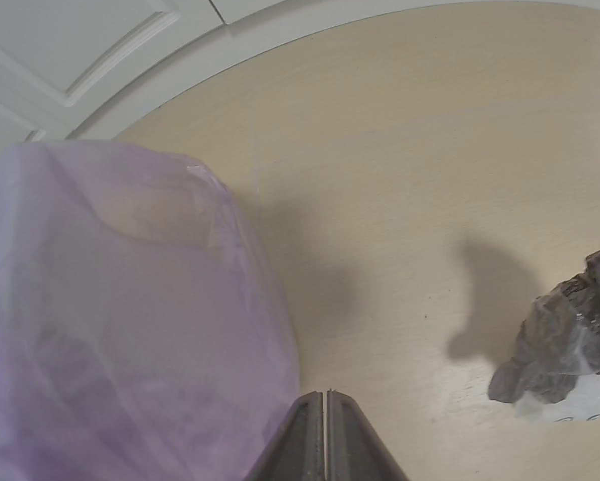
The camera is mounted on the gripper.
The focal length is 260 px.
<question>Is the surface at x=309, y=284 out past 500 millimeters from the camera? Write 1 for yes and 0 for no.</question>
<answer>0</answer>
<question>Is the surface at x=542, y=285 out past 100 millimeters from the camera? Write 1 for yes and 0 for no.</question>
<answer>1</answer>
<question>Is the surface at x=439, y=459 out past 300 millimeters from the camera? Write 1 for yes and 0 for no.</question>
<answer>0</answer>
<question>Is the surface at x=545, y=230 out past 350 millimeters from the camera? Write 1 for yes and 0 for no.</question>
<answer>0</answer>
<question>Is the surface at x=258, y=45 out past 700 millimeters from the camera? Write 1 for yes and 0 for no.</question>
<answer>0</answer>
